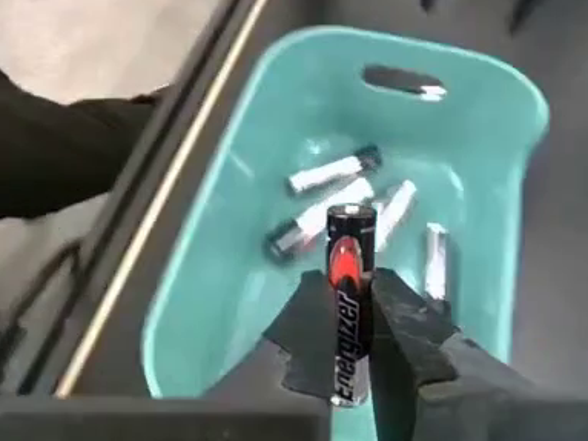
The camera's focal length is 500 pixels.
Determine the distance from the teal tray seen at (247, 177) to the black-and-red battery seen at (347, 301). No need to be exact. 103mm
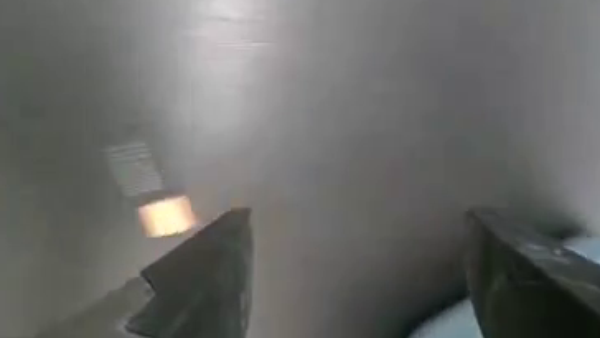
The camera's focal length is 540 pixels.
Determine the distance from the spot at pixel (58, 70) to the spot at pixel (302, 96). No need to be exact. 90mm
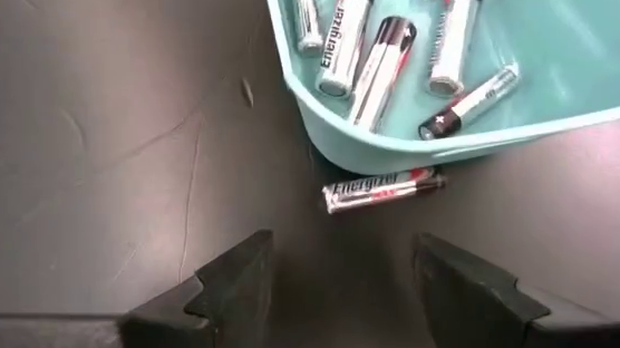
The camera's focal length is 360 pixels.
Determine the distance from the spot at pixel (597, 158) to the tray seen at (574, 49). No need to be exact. 49mm
